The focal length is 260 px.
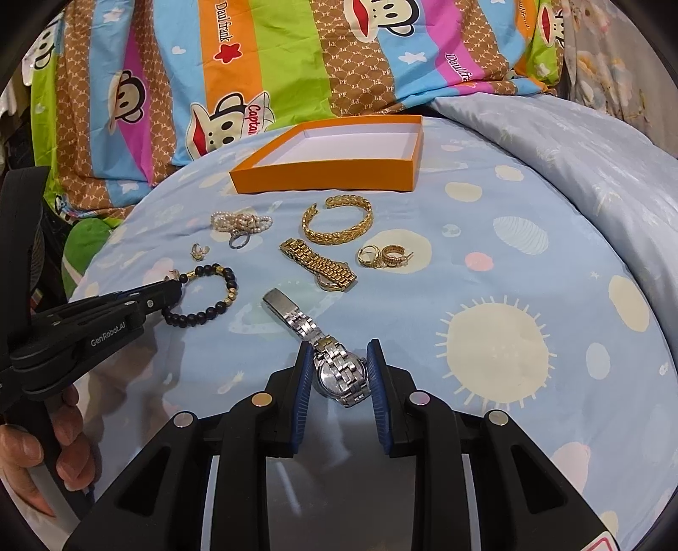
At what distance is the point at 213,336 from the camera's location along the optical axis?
155mm

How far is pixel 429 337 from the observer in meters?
0.131

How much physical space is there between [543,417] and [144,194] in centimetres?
81.7

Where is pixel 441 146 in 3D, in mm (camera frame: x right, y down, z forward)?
(136, -188, 301)

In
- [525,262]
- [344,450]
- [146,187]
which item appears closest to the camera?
[344,450]

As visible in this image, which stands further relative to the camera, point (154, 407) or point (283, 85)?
point (283, 85)

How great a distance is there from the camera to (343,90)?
458mm

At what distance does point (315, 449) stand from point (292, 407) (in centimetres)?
4.9

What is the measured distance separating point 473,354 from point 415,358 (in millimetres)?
32

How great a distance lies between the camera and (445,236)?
17.8cm

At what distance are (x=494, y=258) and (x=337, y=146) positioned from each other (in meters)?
0.289

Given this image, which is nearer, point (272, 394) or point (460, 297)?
point (272, 394)

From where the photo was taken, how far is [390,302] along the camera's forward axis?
0.150 metres

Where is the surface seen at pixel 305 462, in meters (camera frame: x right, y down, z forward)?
(-0.016, 0.081, 0.100)

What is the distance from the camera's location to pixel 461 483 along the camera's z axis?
0.041 meters

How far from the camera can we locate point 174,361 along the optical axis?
0.480 feet

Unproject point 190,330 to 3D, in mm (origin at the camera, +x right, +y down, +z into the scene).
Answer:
(-107, 32, 162)

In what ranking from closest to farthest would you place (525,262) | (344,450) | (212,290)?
(344,450)
(525,262)
(212,290)

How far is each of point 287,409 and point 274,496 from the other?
0.064 m

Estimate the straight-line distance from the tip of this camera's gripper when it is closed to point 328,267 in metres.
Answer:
0.064

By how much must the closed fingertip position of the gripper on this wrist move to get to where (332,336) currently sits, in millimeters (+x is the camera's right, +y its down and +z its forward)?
(-6, -10, 3)

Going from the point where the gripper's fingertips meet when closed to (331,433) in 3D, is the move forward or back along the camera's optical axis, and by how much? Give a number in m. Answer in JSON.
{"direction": "back", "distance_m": 0.021}

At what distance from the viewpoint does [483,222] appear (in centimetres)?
18.2

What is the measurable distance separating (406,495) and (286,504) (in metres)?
0.054

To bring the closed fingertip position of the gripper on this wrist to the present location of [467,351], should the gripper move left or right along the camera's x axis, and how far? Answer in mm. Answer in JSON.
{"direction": "right", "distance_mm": 64}

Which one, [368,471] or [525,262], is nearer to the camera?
[368,471]

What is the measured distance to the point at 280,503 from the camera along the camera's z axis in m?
0.087
